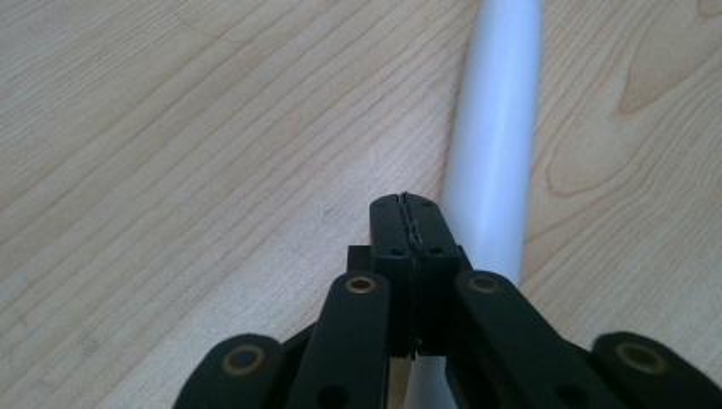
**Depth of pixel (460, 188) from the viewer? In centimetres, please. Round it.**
Its depth is about 10 cm.

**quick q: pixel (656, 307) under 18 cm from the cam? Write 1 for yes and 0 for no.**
1

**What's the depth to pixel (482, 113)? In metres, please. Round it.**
Looks like 0.12 m.

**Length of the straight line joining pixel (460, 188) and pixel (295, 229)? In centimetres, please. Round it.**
About 6 cm, straight-line.

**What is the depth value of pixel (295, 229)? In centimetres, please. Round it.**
It's 13 cm away.

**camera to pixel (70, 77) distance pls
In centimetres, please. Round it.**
The depth is 14 cm.

